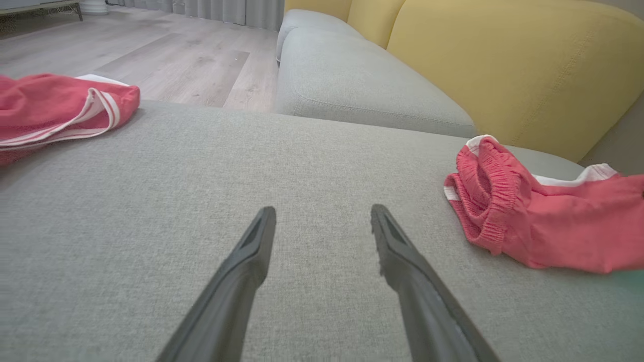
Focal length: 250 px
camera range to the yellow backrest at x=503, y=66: 68.7 cm
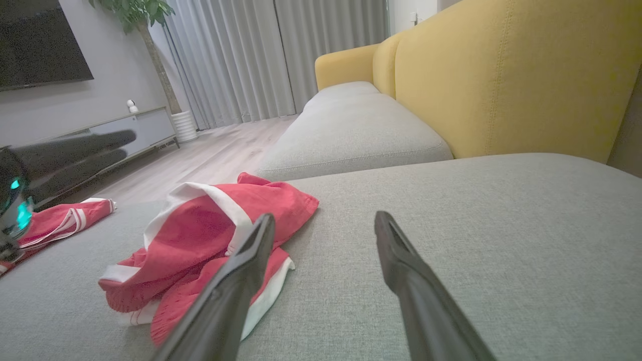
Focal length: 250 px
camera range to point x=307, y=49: 341.4 cm
